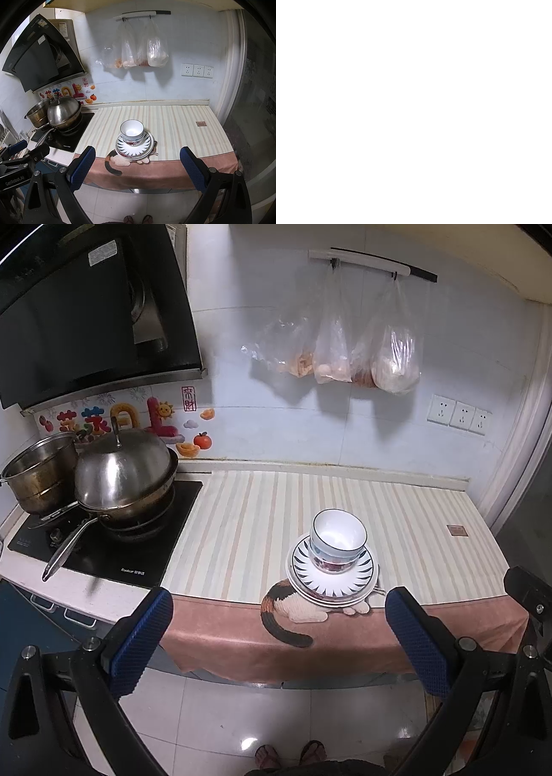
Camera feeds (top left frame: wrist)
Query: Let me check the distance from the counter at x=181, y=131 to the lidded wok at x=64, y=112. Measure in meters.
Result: Best guess: 0.727 meters.
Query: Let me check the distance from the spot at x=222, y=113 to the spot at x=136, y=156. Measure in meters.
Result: Best guess: 0.688 meters.
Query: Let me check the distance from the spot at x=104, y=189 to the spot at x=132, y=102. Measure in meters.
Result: Best guess: 0.996 meters.
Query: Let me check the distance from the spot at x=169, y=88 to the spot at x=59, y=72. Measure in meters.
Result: Best guess: 0.810 meters.
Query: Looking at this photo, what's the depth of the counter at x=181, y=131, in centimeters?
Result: It's roughly 58.7 centimeters from the lens.
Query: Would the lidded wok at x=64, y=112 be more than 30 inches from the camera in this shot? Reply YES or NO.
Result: NO
